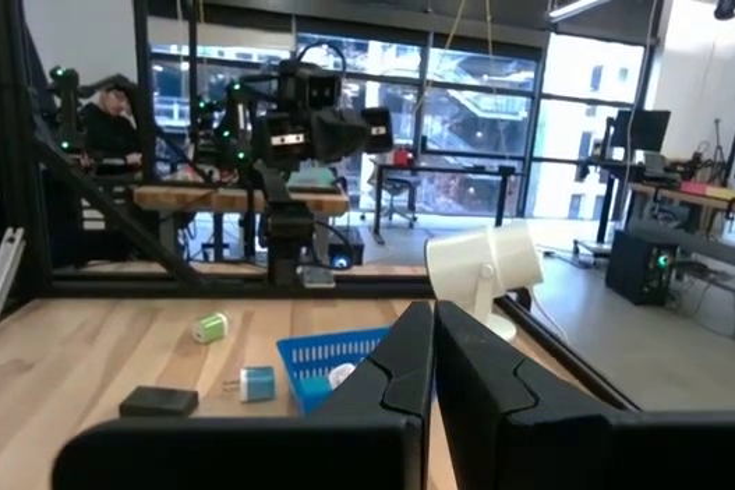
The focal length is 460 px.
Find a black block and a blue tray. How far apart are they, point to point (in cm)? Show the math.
Black block: at (151, 402), depth ~ 42.9 cm
Blue tray: at (311, 355), depth ~ 48.3 cm
Offset in the image plane ~ 14.7 cm
Depth offset = 48.3 - 42.9 = 5.4 cm
Distance = sqrt(offset in the image plane**2 + depth offset**2) = sqrt(14.7**2 + 5.4**2) = 15.7 cm
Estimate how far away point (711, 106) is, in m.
3.79
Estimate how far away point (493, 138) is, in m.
4.49
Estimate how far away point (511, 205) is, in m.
4.68
